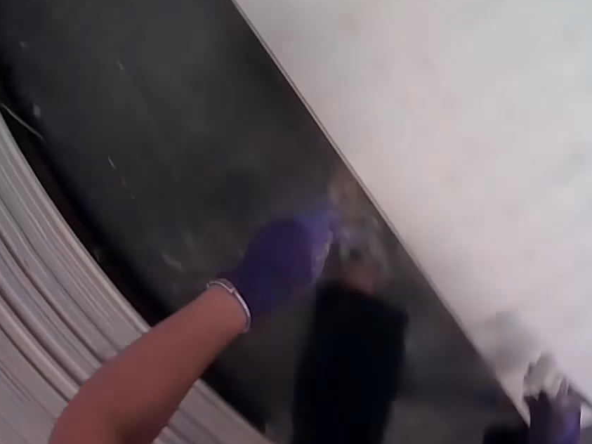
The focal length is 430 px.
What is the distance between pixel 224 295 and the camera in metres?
0.416

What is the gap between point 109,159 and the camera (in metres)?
0.936

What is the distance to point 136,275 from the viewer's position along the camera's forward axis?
1045mm

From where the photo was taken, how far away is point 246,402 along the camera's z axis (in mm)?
1107

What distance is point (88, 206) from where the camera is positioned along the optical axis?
3.222 ft

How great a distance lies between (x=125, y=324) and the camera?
861 millimetres

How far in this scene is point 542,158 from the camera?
40.8cm

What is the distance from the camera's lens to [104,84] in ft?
2.761
